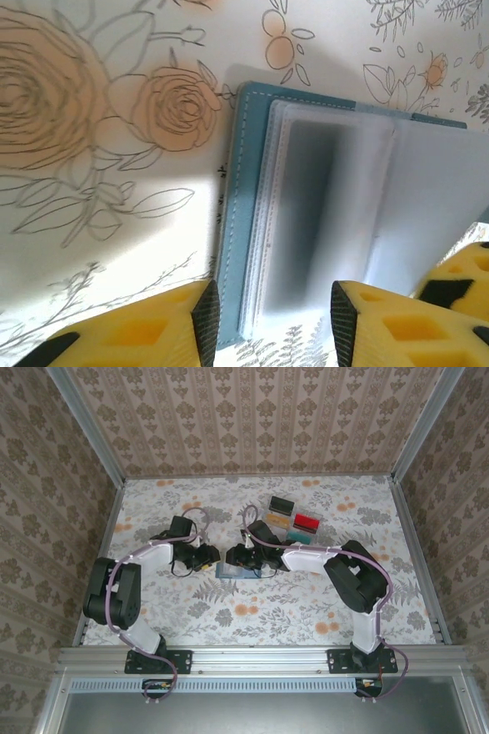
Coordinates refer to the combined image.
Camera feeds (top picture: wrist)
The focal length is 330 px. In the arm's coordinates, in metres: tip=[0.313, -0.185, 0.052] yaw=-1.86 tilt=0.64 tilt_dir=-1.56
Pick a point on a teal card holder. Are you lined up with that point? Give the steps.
Teal card holder: pixel (247, 185)
Going straight down, the gripper lands at: (220, 248)
Gap right in the image ≈ 0.011 m
Gap up in the image ≈ 0.024 m
Image right, in the arm's axes = (cos(yaw), sin(yaw)) = (cos(-1.86), sin(-1.86)) = (-0.285, -0.958)
Image up, in the arm's axes = (-sin(yaw), cos(yaw)) = (0.958, -0.285)
Move = gap right × image right + gap up × image up = 0.011 × (-0.285, -0.958) + 0.024 × (0.958, -0.285) = (0.020, -0.017) m
New position = tip + move = (0.313, -0.185) + (0.020, -0.017) = (0.333, -0.202) m
Length of the move = √(0.020² + (-0.017)²) = 0.026 m
Lined up (within 0.02 m)? 0.026 ≥ 0.02, so no
